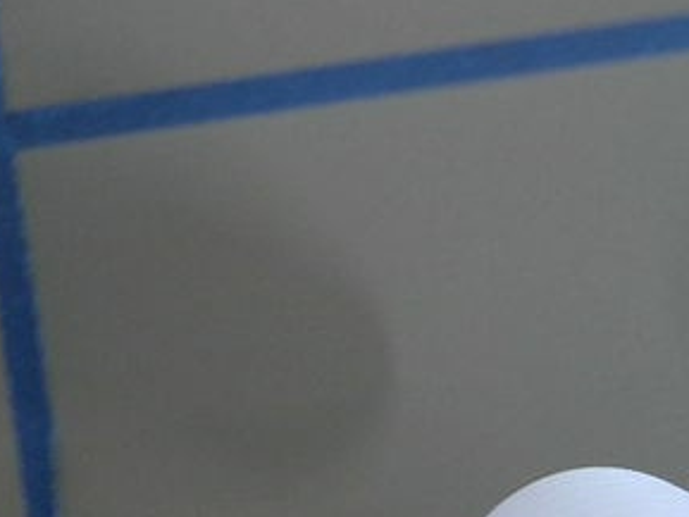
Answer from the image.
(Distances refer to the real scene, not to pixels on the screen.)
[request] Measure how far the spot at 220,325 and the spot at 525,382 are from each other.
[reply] 3.2 inches.
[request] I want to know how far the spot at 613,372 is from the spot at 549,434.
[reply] 0.9 inches.
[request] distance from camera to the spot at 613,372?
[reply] 11.7 inches.
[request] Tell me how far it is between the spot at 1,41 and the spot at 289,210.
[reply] 3.3 inches.
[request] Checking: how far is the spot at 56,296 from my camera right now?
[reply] 11.2 inches.
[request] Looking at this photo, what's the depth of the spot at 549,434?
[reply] 11.7 inches.
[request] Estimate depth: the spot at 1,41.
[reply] 11.0 inches.
